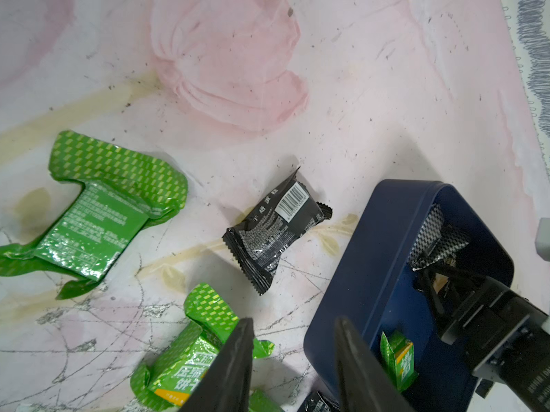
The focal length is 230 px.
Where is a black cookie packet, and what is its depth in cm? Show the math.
Pixel: (288, 212)
Edges: (240, 266), (315, 200)
Apparent size = √((315 - 240)² + (266 - 200)²) = 100 px
True size ≈ 6.9 cm
Depth = focal length × true size / apparent size = 230 × 6.9 / 100 = 15.9 cm
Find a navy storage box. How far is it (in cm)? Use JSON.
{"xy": [371, 294], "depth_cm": 17.8}
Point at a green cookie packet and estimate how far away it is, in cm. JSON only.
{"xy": [164, 384], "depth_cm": 14.4}
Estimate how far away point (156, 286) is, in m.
0.153
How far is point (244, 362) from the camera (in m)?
0.081
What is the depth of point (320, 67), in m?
0.191
